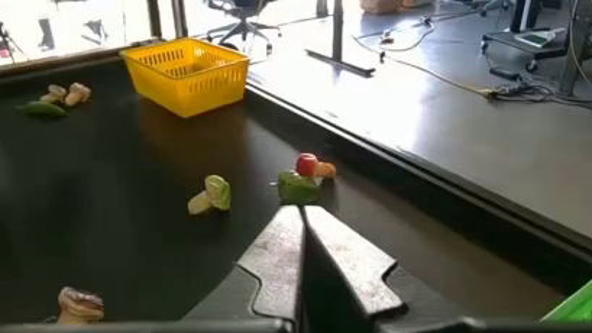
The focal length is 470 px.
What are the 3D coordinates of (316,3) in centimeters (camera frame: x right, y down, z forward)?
(19.2, -158.2, 448.3)

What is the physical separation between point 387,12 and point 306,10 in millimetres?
935

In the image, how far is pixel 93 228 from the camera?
1.203 feet

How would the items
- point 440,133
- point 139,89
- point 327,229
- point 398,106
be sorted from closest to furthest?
point 327,229, point 139,89, point 440,133, point 398,106

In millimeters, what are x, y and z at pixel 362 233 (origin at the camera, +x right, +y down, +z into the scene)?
(50, 51, 365)

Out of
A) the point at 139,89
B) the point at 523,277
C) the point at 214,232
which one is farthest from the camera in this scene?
the point at 139,89

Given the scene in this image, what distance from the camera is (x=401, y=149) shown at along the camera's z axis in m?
0.435

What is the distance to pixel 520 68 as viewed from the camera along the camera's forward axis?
3416mm

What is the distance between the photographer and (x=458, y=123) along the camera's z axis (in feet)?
8.624

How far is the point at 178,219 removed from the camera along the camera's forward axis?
1.244 feet

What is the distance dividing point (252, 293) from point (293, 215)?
3.4 centimetres

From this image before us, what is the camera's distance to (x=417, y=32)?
14.081 ft

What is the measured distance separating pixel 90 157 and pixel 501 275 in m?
0.390

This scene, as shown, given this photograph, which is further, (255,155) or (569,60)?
(569,60)

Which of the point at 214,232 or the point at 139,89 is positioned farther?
the point at 139,89

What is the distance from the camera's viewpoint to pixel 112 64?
0.723m

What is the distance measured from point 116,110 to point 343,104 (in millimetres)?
2370

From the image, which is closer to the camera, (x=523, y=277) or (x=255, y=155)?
(x=523, y=277)

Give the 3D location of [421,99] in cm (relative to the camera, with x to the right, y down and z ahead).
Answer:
(78.1, -42.3, 295.8)

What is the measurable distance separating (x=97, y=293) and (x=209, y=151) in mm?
209

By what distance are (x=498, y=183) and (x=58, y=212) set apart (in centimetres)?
201.3

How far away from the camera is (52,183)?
426 millimetres

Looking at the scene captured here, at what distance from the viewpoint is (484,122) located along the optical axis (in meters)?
2.646
